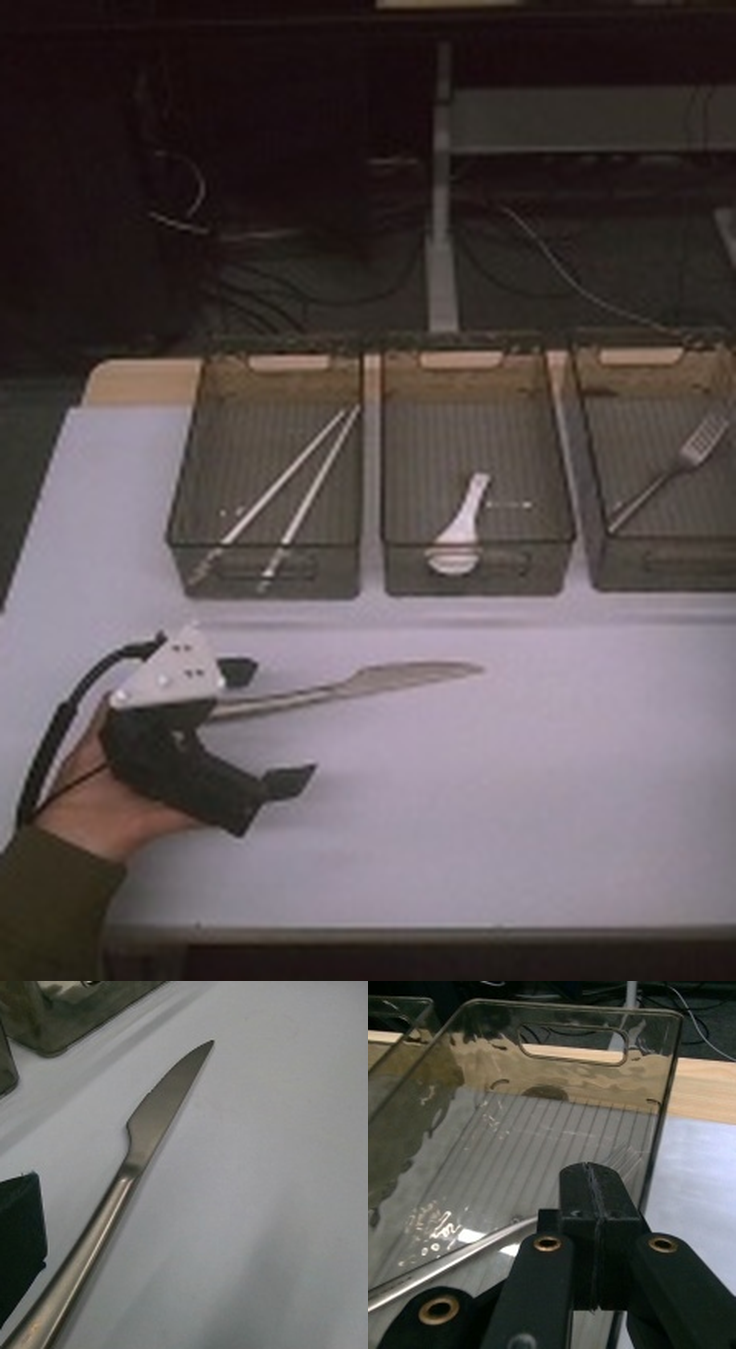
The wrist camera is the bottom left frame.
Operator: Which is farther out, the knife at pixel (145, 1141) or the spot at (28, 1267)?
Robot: the knife at pixel (145, 1141)
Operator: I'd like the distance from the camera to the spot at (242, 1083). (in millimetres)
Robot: 215 mm
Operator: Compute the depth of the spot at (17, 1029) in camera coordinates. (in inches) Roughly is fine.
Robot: 8 in
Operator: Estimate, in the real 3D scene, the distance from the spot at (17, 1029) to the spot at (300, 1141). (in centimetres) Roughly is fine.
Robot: 18 cm
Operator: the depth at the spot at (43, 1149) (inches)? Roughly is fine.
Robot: 7 in
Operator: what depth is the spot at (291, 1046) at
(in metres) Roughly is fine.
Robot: 0.25 m
